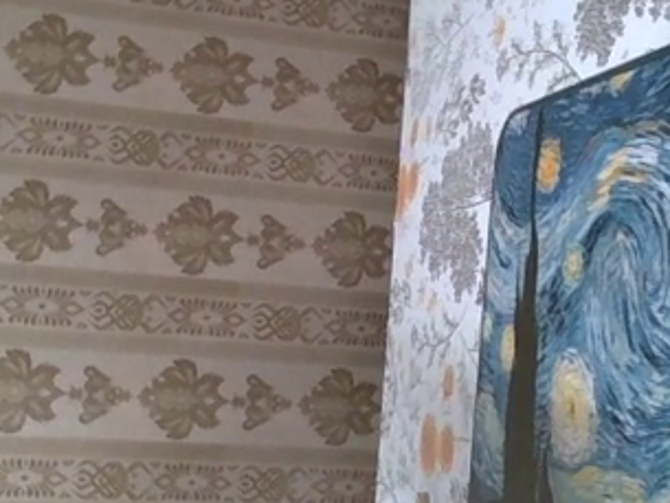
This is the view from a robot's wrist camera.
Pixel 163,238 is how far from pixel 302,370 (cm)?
16.7 cm

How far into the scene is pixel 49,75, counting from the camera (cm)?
75.3 cm

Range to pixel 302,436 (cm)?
77.0 cm

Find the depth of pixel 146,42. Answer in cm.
76.6 cm

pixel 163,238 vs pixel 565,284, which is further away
pixel 163,238

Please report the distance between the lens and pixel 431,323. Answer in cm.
55.9 cm

